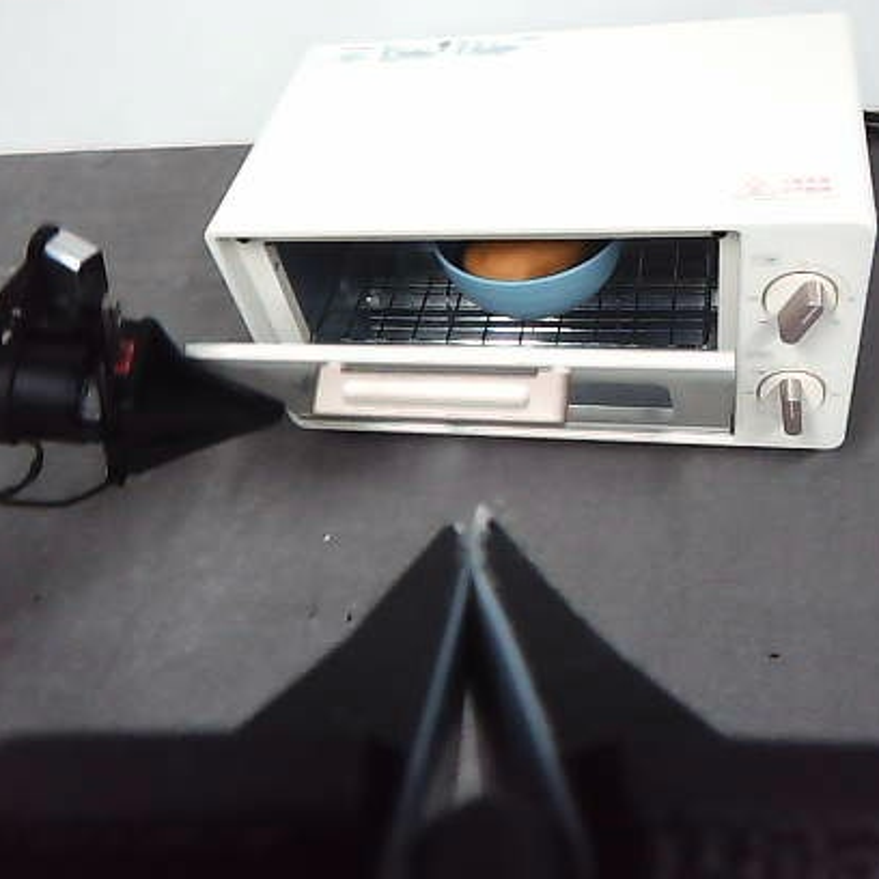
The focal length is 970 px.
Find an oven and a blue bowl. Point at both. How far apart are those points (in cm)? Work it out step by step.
Oven: at (569, 104), depth ≈ 57.9 cm
Blue bowl: at (531, 287), depth ≈ 56.6 cm
Gap across the image ≈ 11.3 cm
Depth gap = 57.9 − 56.6 = 1.3 cm
Total distance = √(gap across the image² + depth gap²) = √(11.3² + 1.3²) = 11.4 cm
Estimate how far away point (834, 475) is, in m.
0.61
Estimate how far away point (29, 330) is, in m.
0.49
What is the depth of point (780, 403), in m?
0.57
